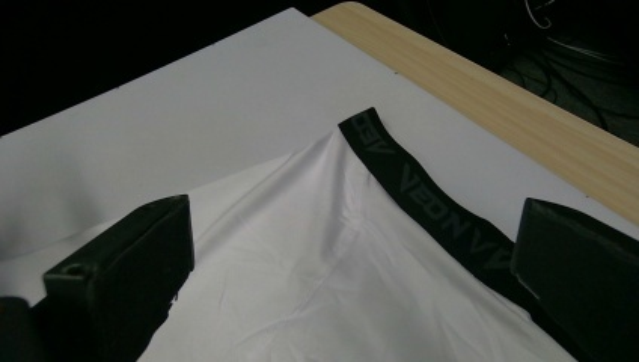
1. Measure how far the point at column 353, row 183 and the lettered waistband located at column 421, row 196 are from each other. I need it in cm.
Roughly 5.3 centimeters.
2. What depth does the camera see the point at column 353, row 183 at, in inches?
10.4 inches from the camera.
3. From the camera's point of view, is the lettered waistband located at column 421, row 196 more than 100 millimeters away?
Yes.
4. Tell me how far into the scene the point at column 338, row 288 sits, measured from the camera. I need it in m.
The depth is 0.215 meters.
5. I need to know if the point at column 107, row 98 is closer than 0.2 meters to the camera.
No.
